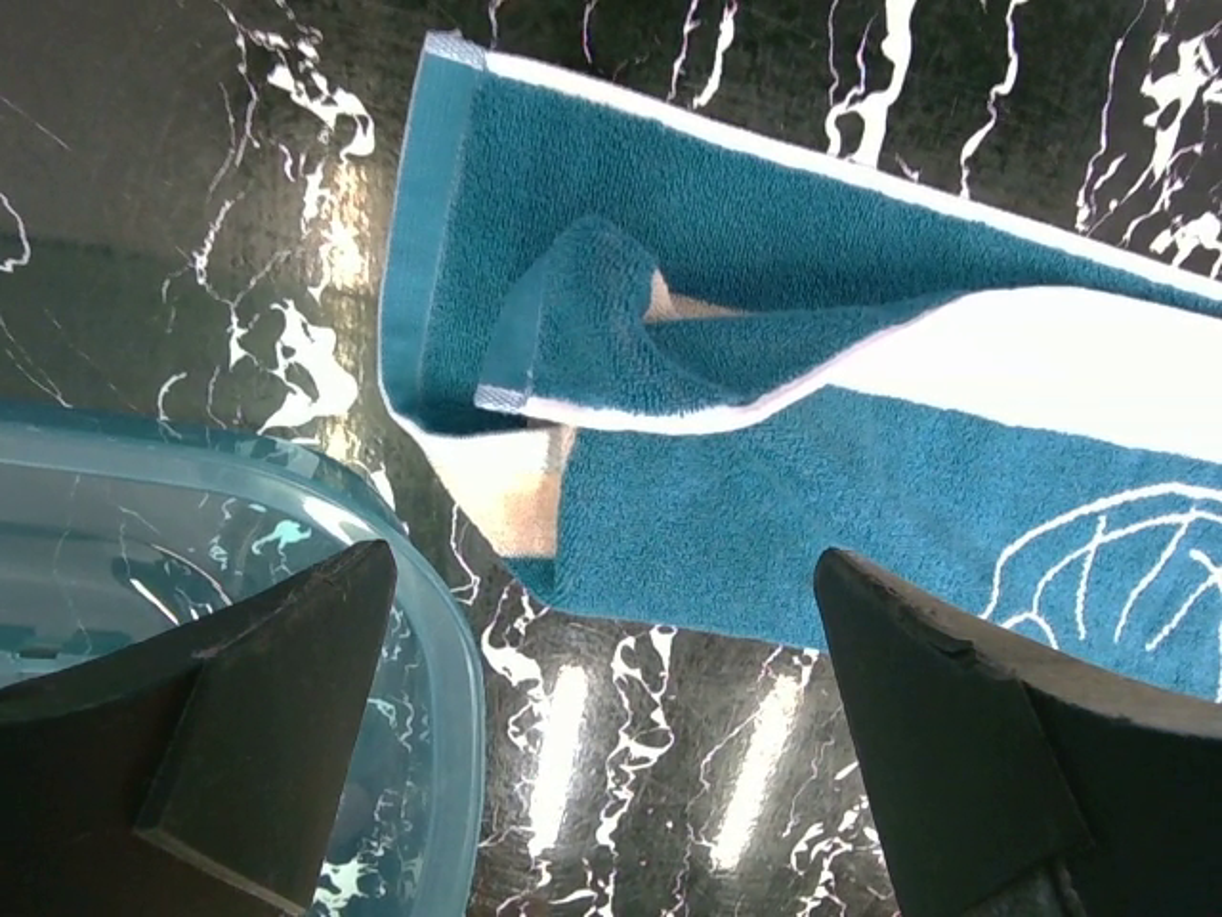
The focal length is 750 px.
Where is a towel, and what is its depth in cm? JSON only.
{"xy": [694, 352], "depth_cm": 22.7}
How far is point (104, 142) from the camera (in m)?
0.204
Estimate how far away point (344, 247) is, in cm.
22.4
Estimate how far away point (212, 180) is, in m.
0.212
